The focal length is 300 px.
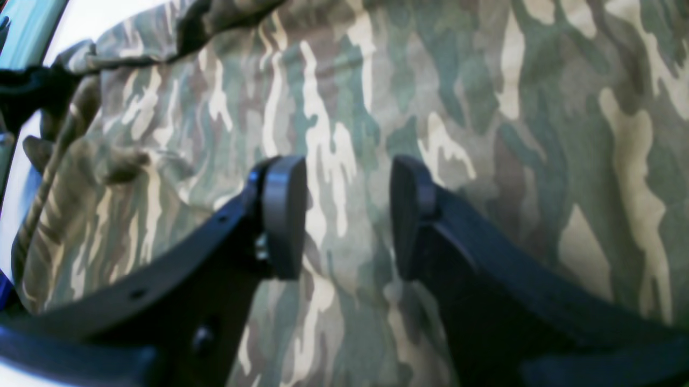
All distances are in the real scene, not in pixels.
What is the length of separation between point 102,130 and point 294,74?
206 millimetres

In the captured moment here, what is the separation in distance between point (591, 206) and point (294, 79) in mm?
169

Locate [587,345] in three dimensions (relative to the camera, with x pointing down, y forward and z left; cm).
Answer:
(2.3, 4.4, -3.6)

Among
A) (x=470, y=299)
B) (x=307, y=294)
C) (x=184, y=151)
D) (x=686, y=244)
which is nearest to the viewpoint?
(x=470, y=299)

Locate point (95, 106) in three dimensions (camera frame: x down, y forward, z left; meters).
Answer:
(-0.085, 0.285, 0.244)

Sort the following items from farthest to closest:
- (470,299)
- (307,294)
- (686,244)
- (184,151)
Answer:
1. (184,151)
2. (307,294)
3. (686,244)
4. (470,299)

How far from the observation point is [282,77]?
0.637 feet

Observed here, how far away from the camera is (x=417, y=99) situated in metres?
0.153

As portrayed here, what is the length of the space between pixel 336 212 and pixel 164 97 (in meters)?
0.193

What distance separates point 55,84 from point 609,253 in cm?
48.0

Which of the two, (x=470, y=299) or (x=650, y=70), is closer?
(x=470, y=299)

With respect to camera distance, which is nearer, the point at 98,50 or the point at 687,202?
the point at 687,202

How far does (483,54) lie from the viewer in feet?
0.470

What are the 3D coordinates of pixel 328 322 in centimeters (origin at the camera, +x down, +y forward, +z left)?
(6.6, 15.2, 0.9)

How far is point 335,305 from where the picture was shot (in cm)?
15.2

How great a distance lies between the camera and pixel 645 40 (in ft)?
0.383

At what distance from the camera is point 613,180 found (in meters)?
0.114

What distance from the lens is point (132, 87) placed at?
0.265 metres

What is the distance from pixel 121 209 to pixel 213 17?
0.171 m

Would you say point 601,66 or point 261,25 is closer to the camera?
point 601,66

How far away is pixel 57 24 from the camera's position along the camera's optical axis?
385mm

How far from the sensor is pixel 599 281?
108mm

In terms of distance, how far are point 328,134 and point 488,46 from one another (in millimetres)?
92
